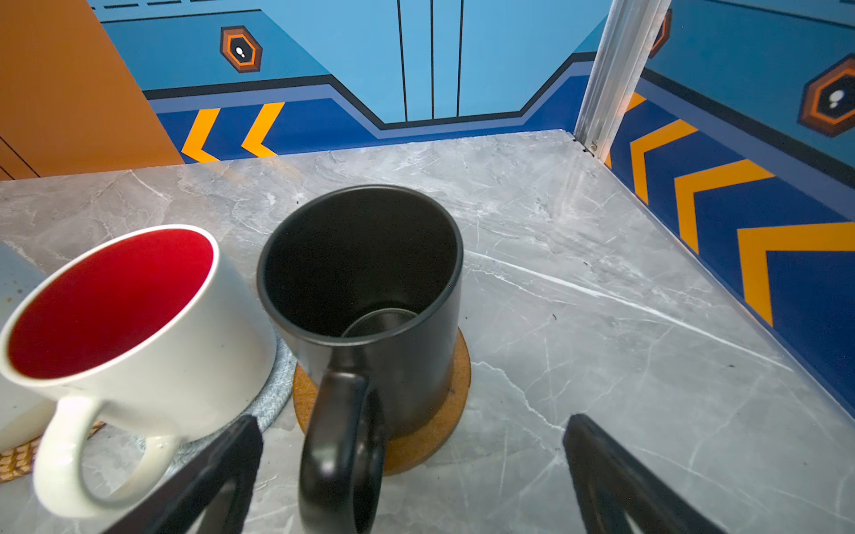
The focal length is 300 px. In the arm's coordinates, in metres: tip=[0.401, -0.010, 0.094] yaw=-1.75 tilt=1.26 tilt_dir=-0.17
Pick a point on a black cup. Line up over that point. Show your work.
Black cup: at (365, 296)
Spot straight below the gripper: (422, 488)
Offset right in the image ≈ -0.033 m
Offset up in the image ≈ 0.089 m
Image right, in the arm's axes = (cos(yaw), sin(yaw)) = (cos(-1.75), sin(-1.75)) = (-0.178, -0.984)
Image up, in the arm's axes = (-sin(yaw), cos(yaw)) = (0.984, -0.178)
Move = offset right × image right + offset up × image up = -0.033 × (-0.178, -0.984) + 0.089 × (0.984, -0.178) = (0.093, 0.017) m
Goal = tip + move = (0.401, -0.010) + (0.093, 0.017) = (0.494, 0.007) m
Distance to move = √(0.093² + 0.017²) = 0.095 m
Already lined up (within 0.02 m)? 0.095 ≥ 0.02, so no
